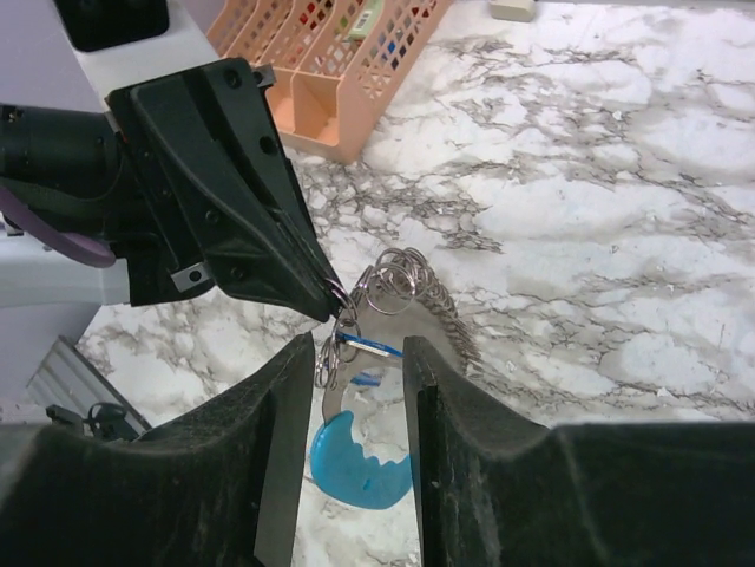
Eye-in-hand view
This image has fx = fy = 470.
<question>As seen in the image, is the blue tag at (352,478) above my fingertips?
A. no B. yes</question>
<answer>A</answer>
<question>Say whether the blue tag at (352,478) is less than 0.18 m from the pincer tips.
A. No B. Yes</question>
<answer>B</answer>
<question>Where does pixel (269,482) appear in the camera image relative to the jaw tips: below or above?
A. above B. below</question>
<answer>B</answer>
